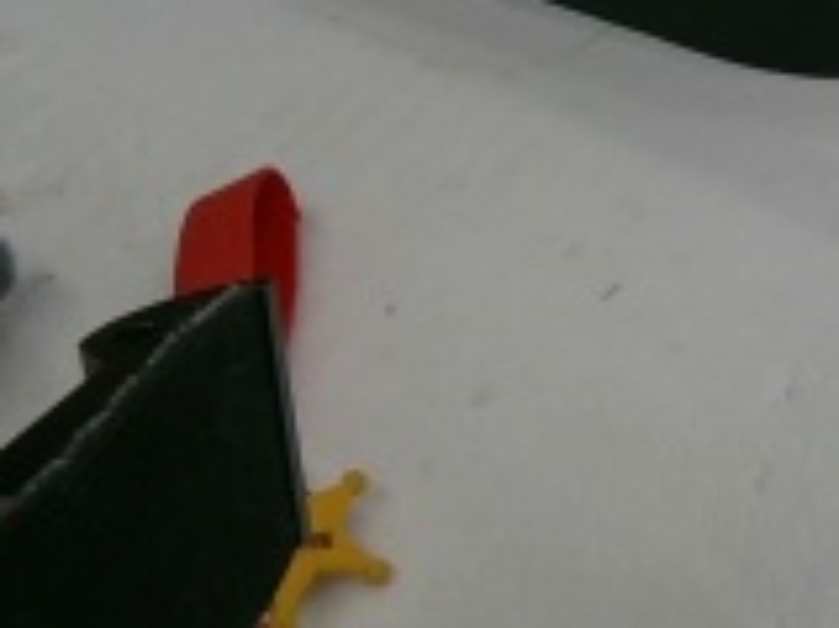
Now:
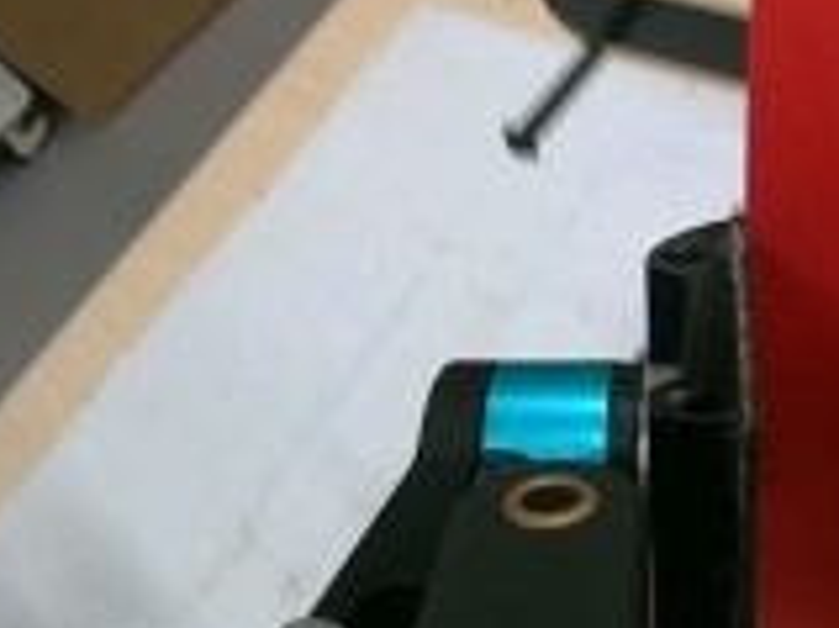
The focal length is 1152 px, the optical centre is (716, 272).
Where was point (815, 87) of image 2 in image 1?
moved
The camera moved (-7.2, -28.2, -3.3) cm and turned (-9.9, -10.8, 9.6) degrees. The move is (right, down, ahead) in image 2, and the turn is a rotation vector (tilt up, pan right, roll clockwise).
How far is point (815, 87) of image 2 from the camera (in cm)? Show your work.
Match in image 1: it moved, so can't triangulate
Estimated depth ≈ 9.7 cm
